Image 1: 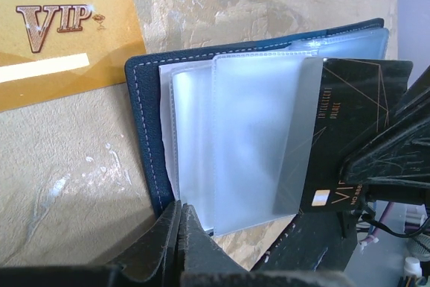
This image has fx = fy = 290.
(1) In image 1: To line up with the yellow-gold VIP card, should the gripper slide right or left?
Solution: left
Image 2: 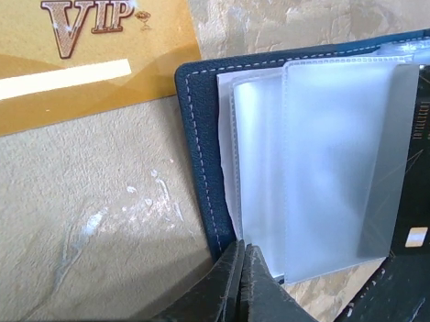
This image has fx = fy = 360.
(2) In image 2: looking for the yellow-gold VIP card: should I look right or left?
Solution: left
